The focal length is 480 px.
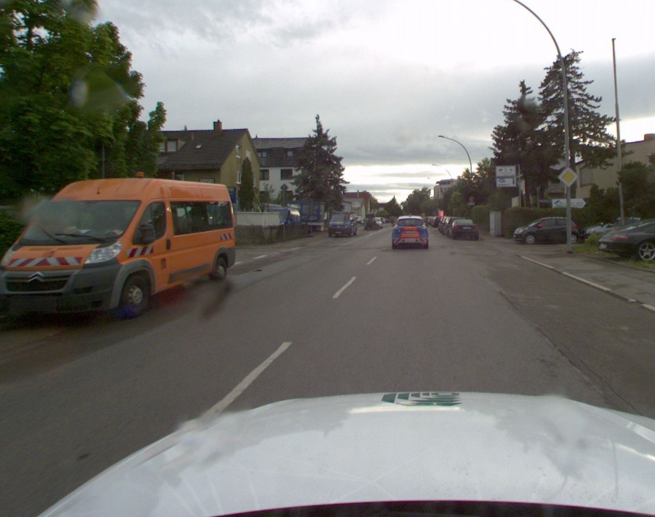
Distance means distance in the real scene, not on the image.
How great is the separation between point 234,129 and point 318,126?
29.0ft

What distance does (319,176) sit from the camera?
5232 centimetres

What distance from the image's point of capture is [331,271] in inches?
546

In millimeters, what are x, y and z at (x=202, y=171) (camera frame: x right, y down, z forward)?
(-11101, -8080, 46231)

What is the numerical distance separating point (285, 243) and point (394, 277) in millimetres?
19265

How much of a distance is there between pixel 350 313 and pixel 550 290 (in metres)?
4.34

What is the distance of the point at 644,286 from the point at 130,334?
30.2 ft

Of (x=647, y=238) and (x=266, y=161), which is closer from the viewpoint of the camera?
(x=647, y=238)

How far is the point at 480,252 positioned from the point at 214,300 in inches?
477

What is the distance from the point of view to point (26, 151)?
12.0 metres

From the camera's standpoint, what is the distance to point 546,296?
27.7 feet

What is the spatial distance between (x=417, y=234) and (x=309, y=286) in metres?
11.0

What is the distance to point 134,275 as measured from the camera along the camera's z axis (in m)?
8.78

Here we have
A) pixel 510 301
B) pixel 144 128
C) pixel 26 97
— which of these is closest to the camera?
pixel 510 301

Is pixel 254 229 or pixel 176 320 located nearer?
pixel 176 320

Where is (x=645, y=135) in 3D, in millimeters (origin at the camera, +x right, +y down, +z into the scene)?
(25907, -9750, 34122)

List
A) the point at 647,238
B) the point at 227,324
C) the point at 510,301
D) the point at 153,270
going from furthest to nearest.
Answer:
the point at 647,238 → the point at 153,270 → the point at 510,301 → the point at 227,324

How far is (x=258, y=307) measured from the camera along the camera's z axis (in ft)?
28.7

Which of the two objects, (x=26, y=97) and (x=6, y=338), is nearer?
(x=6, y=338)

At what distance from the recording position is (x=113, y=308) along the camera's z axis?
8448mm

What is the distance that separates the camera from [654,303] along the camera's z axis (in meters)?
7.26

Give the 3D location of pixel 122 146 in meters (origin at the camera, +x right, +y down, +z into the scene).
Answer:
(-7.41, -4.19, 19.05)

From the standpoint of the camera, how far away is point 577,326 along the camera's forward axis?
6.13 m
